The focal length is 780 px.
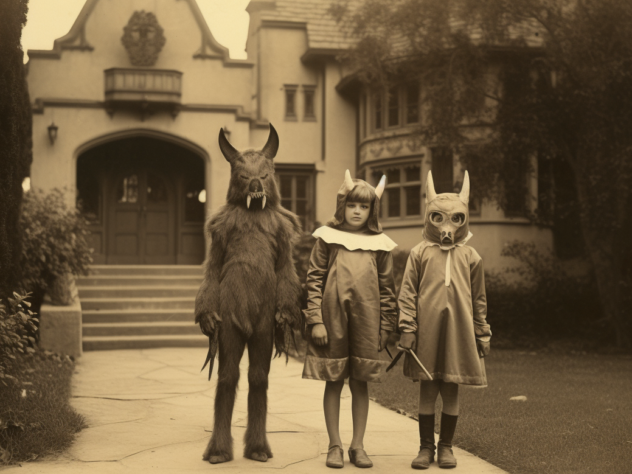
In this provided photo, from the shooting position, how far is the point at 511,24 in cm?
1387

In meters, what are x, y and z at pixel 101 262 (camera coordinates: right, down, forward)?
(-5.13, 0.61, 18.68)

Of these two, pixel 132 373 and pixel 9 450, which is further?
pixel 132 373

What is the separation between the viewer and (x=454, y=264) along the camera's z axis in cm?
518

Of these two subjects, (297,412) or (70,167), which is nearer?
(297,412)

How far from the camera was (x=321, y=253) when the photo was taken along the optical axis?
17.2 ft

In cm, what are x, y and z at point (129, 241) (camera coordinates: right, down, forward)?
(-456, 12, 1903)

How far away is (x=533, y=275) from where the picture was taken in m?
16.9

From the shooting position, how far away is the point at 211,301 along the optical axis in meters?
5.09

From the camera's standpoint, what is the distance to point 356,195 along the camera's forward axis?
17.2 feet

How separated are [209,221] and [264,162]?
56cm

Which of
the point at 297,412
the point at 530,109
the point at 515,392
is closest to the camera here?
the point at 297,412

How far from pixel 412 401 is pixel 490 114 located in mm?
8451

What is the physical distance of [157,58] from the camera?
59.3 ft

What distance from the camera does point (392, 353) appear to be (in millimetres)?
12862

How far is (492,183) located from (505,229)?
393 centimetres

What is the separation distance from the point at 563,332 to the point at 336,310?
12.3 metres

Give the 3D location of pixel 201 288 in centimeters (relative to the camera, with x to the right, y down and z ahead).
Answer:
(-78, 35, 528)

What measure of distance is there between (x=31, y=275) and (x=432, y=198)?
288 inches

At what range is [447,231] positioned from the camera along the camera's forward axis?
5180 mm

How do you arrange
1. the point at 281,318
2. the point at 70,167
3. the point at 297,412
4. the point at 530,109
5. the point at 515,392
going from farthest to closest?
1. the point at 70,167
2. the point at 530,109
3. the point at 515,392
4. the point at 297,412
5. the point at 281,318

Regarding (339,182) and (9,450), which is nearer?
(9,450)

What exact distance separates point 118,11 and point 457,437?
14.8 m
